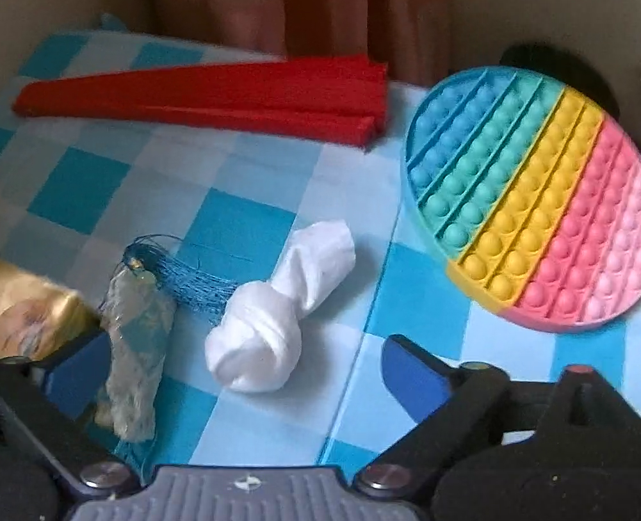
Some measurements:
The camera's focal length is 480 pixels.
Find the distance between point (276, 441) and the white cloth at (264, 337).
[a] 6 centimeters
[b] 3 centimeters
a
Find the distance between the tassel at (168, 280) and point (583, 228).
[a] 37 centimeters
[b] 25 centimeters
b
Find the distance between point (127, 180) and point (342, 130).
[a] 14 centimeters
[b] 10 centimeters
a
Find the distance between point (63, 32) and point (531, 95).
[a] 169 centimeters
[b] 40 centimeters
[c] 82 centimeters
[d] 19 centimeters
b
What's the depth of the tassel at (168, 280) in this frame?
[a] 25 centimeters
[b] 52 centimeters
a
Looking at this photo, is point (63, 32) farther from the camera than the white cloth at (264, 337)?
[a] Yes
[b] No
a
